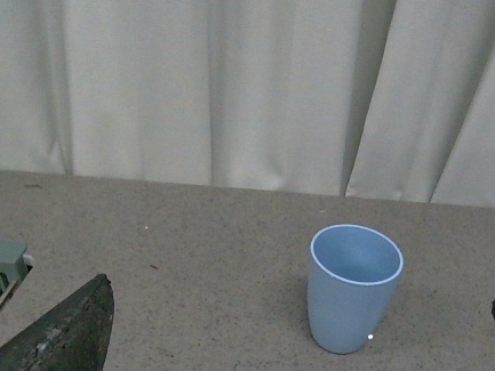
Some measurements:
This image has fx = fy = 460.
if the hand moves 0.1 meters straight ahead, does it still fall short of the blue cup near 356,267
Yes.
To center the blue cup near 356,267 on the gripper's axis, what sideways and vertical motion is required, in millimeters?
right 85, down 201
